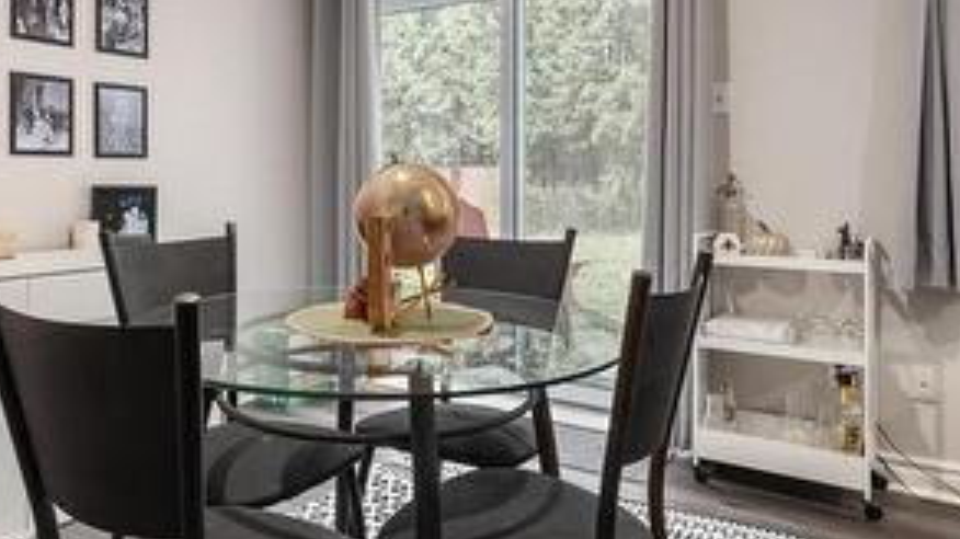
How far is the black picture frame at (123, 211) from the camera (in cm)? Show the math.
Edges: (89, 210), (157, 210)
True size: about 26.6 cm
Apparent size = 157 - 89 = 68 px
Focal length: about 760 px
Distance = focal length * true size / apparent size = 760 * 26.6 / 68 = 297.3 cm
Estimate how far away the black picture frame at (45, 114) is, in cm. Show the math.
Edges: (42, 74), (42, 156)
True size: about 28.9 cm
Apparent size = 156 - 74 = 82 px
Distance = focal length * true size / apparent size = 760 * 28.9 / 82 = 267.9 cm
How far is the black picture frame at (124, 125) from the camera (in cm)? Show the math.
Edges: (121, 84), (121, 159)
True size: about 29.8 cm
Apparent size = 159 - 84 = 75 px
Distance = focal length * true size / apparent size = 760 * 29.8 / 75 = 302.0 cm
